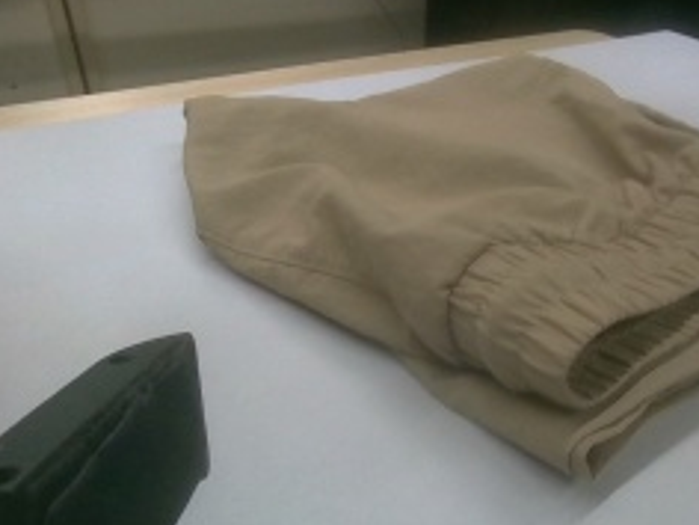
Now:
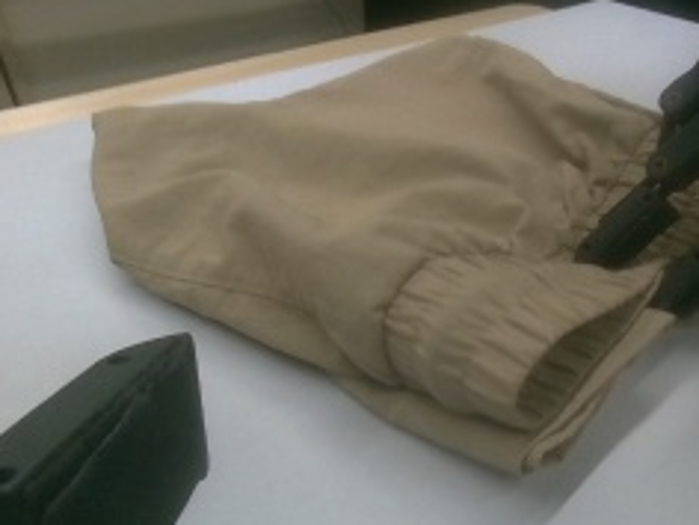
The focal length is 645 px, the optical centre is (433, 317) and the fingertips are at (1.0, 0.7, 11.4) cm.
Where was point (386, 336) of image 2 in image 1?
[450, 313]
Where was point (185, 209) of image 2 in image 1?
[273, 199]
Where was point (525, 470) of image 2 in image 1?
[572, 459]
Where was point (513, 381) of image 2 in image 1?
[566, 355]
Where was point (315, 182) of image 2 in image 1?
[389, 178]
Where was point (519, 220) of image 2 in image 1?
[582, 217]
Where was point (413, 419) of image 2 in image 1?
[471, 405]
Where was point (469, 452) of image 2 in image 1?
[521, 441]
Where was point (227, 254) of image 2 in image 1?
[310, 238]
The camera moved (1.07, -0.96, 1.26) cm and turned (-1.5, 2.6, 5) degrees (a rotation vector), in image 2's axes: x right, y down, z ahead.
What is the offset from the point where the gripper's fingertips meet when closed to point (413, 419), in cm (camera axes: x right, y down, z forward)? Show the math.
Match in image 1: (471, 405)
Lens distortion: small
With the camera's turn undone = (471, 405) rotated by (1.5, -2.6, -5) degrees = (448, 385)
Shift in x = 448 − 413 = 35 px
Pixels from centre = 448 − 433 = 15 px
Depth = (focal length × move right − pixels from centre × move ahead) / shift = (645 × 1.07 − 15 × 1.26) / 35 = (690.15 − 18.9) / 35 = 671.25 / 35 = 19.2 cm
Right of the camera = (x − centre x) × depth / focal length = (413 − 433) × 19.2 / 645 = -0.6 cm
Down from the camera = (y − centre y) × depth / focal length = (419 − 317) × 19.2 / 645 = 3.0 cm
From the fingertips = (right, down, depth) − fingertips = (-0.6, 3.0, 19.2) − (1.0, 0.7, 11.4) = (-1.6, 2.3, 7.8) cm
Would the fingertips close on that exact spot? no
